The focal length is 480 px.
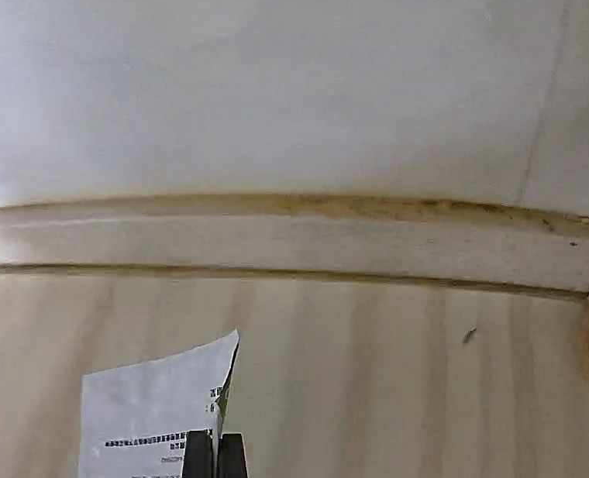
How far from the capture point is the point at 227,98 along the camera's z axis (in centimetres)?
20.0

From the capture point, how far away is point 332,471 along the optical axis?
0.191 metres

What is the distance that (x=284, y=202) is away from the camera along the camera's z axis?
0.767 ft

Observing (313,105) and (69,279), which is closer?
(313,105)

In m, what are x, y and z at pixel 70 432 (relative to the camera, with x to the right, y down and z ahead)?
(-0.111, 0.095, 0.212)

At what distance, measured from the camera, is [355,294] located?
24.5 cm

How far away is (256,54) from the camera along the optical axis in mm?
183

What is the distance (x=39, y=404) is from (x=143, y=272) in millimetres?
96

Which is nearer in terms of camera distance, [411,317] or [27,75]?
[27,75]

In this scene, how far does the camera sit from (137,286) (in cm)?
26.4

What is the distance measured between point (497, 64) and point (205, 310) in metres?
0.183

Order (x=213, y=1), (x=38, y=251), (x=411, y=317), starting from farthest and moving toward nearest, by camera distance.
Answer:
(x=38, y=251), (x=411, y=317), (x=213, y=1)

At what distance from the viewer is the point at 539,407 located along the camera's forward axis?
197mm

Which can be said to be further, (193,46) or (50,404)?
(50,404)

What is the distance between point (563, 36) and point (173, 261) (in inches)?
8.76

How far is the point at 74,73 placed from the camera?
0.192 m

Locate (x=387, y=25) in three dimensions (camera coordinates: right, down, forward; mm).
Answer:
(36, -79, 166)

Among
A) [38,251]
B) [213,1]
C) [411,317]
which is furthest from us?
[38,251]

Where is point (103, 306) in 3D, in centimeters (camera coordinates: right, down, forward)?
(-10.8, 3.6, 25.8)

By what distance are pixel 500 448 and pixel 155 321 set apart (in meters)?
0.184

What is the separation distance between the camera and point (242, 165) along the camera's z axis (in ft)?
0.739

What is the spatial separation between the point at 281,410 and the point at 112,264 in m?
0.136

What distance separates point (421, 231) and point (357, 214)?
3.2 cm
